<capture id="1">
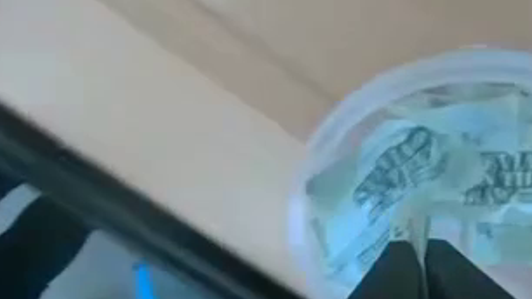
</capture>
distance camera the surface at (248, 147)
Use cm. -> around 21.7 centimetres
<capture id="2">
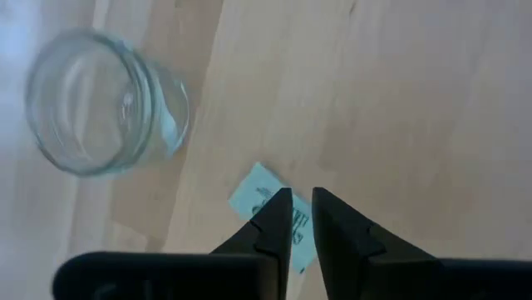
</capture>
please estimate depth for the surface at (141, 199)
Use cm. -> around 19.1 centimetres
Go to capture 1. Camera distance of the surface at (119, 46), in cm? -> around 21.6 centimetres
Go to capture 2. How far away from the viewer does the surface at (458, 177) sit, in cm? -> around 14.4 centimetres
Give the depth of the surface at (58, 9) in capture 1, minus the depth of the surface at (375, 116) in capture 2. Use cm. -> 6.6 centimetres
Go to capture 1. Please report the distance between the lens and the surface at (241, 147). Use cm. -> around 21.8 centimetres
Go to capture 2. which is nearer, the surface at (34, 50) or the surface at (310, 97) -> the surface at (310, 97)
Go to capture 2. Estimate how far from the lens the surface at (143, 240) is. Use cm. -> around 19.2 centimetres
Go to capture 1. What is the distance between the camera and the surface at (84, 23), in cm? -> around 21.7 centimetres
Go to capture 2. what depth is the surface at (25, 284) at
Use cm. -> around 22.0 centimetres
